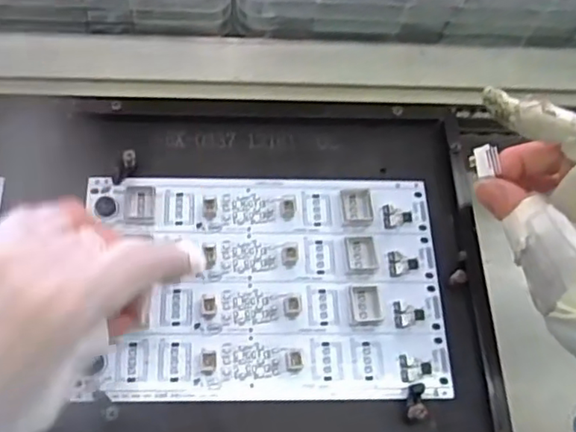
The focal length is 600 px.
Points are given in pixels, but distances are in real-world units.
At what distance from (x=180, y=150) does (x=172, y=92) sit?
0.130 feet

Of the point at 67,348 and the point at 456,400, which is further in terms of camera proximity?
the point at 456,400

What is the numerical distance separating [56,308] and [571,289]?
22.7 centimetres

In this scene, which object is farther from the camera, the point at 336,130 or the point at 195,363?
the point at 336,130

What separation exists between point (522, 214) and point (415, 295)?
0.084 meters

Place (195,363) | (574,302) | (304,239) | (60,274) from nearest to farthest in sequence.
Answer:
1. (60,274)
2. (574,302)
3. (195,363)
4. (304,239)

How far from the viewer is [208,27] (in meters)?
0.396

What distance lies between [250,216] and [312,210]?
1.55 inches

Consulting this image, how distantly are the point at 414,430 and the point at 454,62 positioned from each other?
0.769ft

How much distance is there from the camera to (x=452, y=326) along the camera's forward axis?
35.6cm

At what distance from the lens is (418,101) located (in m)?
0.391

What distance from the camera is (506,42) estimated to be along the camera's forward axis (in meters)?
0.414

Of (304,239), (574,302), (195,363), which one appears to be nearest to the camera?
(574,302)

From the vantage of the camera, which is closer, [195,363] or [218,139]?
[195,363]

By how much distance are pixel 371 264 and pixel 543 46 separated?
0.660 feet

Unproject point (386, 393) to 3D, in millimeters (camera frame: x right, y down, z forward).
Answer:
(53, 98, 338)

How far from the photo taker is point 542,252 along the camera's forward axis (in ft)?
0.970

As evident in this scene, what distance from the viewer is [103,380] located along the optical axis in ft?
1.049

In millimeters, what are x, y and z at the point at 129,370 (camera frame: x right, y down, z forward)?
(-87, 84, 324)

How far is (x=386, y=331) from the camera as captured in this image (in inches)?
13.79

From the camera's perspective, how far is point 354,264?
36.2 cm

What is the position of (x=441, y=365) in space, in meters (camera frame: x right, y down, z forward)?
(0.086, 0.084, 0.349)

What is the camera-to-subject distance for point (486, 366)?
0.344 meters
